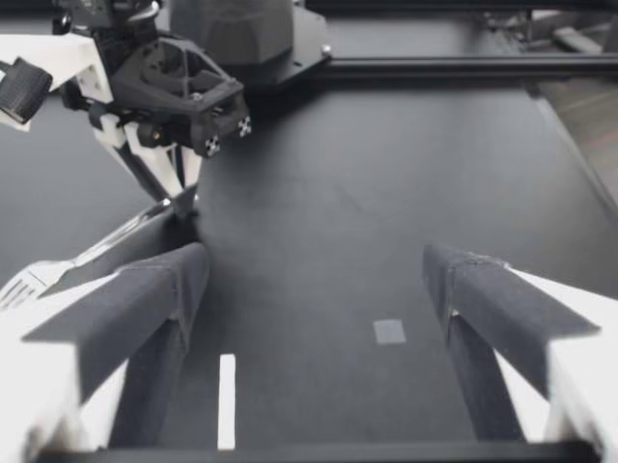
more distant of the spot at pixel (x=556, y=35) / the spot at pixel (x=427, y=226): The spot at pixel (x=556, y=35)
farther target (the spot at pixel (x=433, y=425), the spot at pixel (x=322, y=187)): The spot at pixel (x=322, y=187)
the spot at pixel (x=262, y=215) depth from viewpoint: 47.8 cm
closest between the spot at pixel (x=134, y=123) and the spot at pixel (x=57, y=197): The spot at pixel (x=134, y=123)
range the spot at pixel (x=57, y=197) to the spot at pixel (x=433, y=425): 33.2 cm
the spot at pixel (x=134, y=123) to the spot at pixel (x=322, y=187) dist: 16.9 cm
